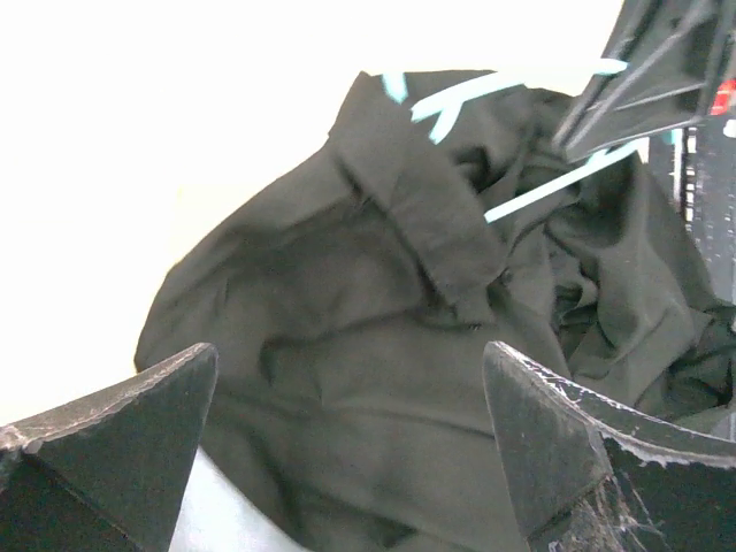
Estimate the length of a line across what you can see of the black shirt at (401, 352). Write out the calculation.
True span ≈ 38.9 cm
Opposite edges: (237, 486), (638, 161)
Span in pixels = √((638 - 237)² + (486 - 161)²) = 516 px
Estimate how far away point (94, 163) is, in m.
0.436
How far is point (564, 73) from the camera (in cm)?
44.2
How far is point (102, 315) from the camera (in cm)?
41.3
